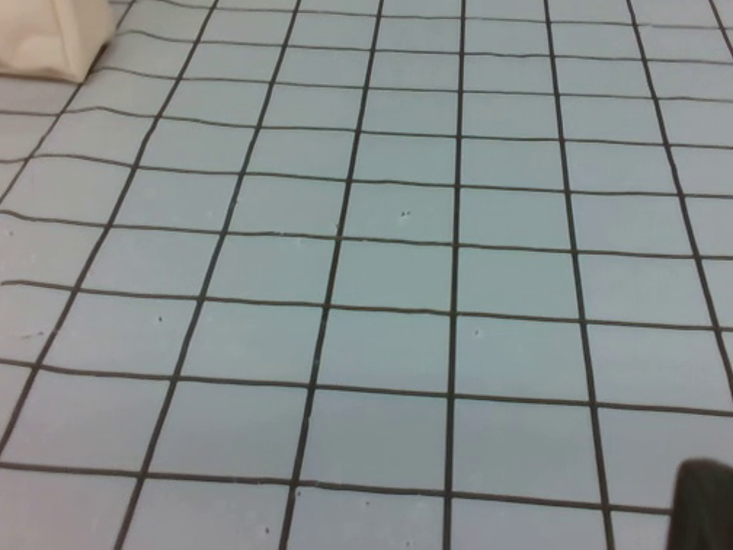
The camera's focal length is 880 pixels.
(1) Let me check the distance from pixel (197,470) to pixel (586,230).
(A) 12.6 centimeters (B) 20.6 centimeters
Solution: B
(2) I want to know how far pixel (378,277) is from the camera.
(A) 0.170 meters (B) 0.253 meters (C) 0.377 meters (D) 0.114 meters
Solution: C
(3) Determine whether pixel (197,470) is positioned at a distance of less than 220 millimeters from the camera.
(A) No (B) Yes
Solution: A
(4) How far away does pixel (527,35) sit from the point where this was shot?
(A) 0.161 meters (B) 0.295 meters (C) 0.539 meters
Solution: C
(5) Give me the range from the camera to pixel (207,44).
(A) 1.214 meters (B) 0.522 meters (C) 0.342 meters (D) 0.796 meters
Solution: B
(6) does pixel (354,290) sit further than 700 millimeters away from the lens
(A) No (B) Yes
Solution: A
